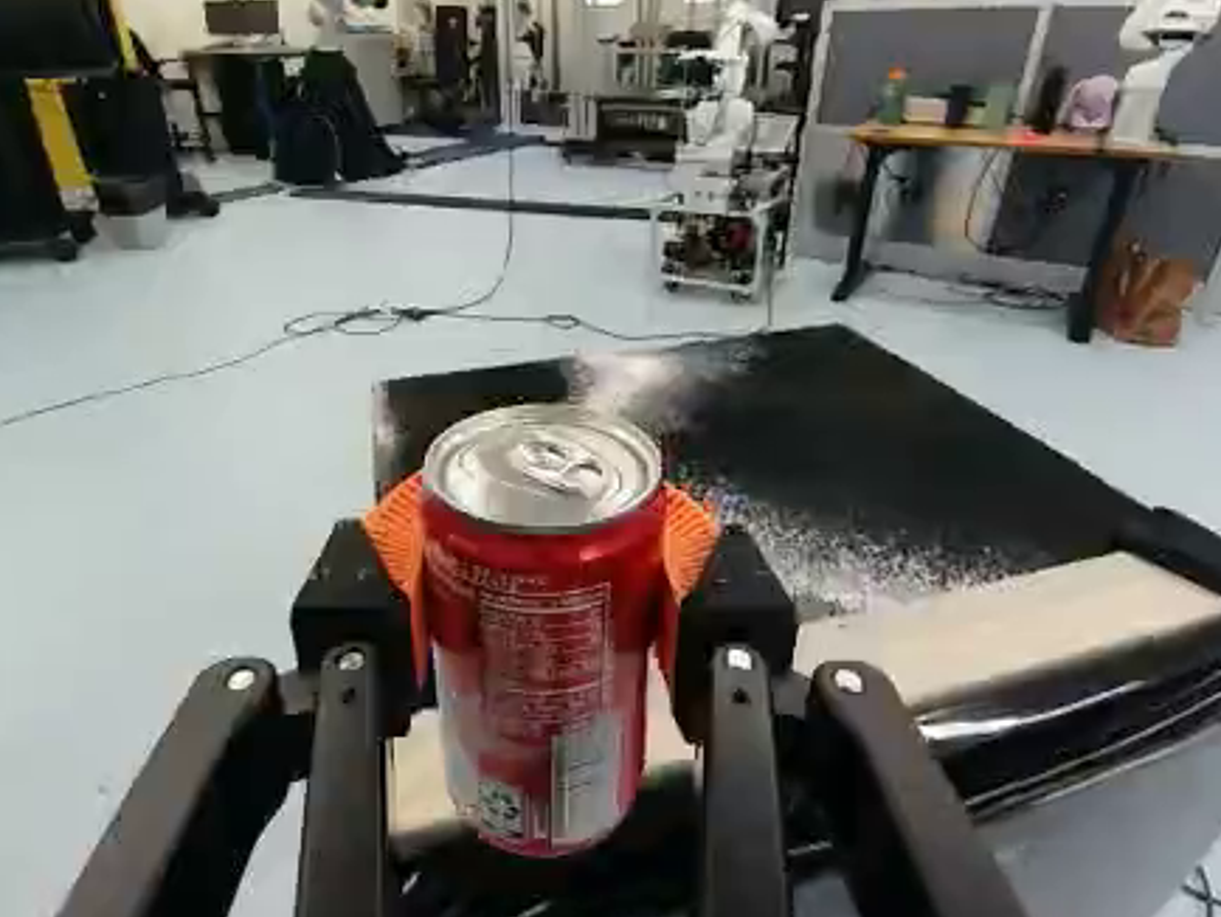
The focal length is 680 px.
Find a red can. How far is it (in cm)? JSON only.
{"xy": [538, 665], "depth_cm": 14.7}
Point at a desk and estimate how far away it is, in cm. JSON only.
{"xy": [1002, 144], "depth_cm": 259.5}
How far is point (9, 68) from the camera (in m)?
2.996
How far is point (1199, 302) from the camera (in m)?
2.891
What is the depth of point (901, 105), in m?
2.926
